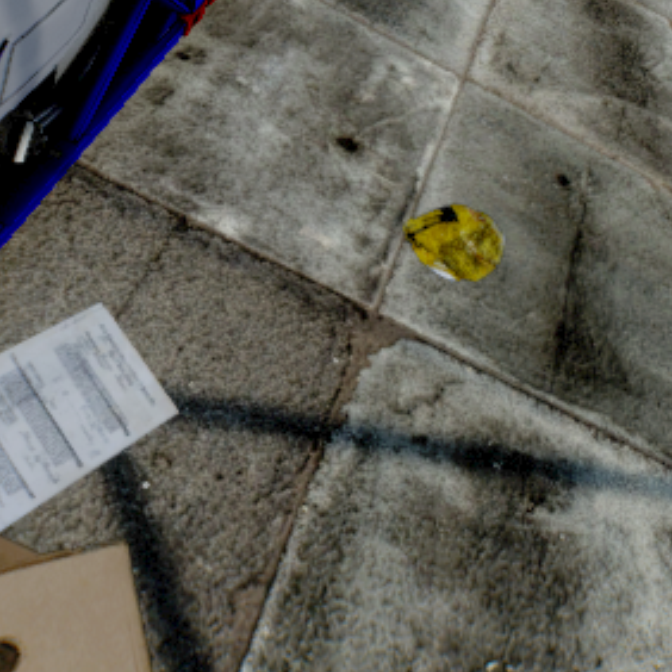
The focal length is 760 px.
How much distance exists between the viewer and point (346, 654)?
9.88 ft

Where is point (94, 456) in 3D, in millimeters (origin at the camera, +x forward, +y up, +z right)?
(2993, -409, -876)

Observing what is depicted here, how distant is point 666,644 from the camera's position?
3.43 m

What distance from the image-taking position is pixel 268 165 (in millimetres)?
3793

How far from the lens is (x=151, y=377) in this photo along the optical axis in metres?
3.17

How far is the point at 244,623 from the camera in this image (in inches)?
116

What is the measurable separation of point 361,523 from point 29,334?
149cm

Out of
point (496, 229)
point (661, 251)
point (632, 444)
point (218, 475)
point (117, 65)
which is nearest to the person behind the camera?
point (218, 475)

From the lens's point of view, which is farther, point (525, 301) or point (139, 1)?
point (525, 301)

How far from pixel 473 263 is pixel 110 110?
1953 mm

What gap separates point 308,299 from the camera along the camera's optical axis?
3.55 metres

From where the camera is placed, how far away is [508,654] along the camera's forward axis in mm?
3199

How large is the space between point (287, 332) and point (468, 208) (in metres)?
1.33

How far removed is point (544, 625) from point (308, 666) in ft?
3.24

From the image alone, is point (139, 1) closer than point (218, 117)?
Yes

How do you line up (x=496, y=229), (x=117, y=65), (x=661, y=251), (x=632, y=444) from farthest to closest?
(x=661, y=251), (x=496, y=229), (x=632, y=444), (x=117, y=65)

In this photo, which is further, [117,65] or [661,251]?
[661,251]

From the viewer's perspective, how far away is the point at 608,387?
12.8 ft

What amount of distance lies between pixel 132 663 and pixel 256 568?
489 millimetres

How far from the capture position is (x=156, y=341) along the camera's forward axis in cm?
324

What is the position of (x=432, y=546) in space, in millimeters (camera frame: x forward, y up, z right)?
(3271, -813, 398)

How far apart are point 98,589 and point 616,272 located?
9.93 ft

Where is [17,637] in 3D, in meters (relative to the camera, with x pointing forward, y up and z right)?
(2.71, -0.91, -0.99)
